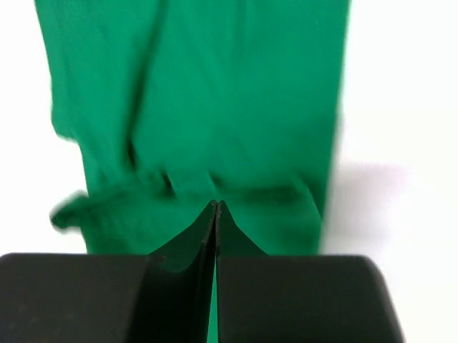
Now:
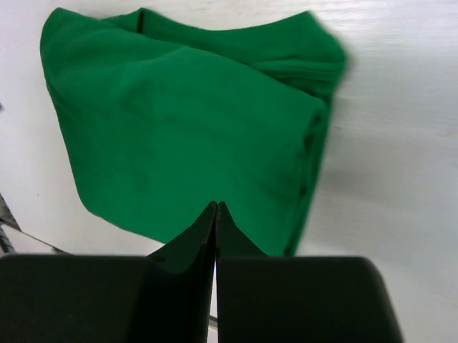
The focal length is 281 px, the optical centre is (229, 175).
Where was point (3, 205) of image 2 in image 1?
out of view
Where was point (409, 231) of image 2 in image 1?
out of view
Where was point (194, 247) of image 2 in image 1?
on the gripper
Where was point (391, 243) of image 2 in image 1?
out of view
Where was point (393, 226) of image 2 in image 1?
out of view
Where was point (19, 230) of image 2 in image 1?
out of view
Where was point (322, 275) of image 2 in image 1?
on the gripper
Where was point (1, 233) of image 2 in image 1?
out of view
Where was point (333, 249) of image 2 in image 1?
out of view
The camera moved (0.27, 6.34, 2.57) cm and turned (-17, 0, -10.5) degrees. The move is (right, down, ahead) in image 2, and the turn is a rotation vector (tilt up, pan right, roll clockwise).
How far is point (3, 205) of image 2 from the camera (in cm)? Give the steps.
Same point in image 1: out of view, so can't triangulate
Estimated depth ≈ 61.5 cm
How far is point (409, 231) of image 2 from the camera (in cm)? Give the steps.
Same point in image 1: out of view, so can't triangulate
Estimated depth ≈ 20.5 cm
